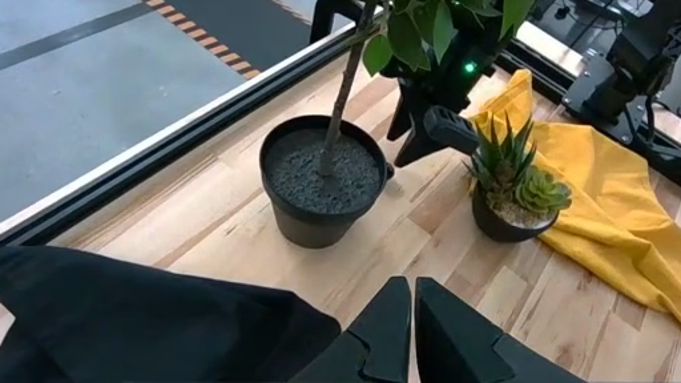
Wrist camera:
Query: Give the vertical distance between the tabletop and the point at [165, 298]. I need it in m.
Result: roughly 0.027m
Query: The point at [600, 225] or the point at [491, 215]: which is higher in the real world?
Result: the point at [491, 215]
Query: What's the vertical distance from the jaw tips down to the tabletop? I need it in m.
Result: roughly 0.319m
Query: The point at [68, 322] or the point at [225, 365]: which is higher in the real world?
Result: the point at [225, 365]
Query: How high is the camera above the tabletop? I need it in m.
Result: roughly 0.416m
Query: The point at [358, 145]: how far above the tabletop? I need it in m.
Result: roughly 0.084m
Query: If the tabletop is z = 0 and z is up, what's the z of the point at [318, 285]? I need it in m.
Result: roughly 0.000m
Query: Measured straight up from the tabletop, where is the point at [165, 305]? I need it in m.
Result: roughly 0.026m
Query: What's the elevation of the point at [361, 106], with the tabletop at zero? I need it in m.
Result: roughly 0.000m
